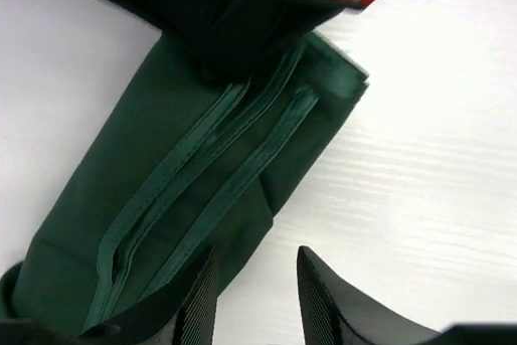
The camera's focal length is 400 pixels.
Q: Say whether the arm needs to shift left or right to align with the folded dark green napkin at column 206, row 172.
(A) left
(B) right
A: (A) left
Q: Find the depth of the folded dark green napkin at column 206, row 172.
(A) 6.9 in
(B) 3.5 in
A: (A) 6.9 in
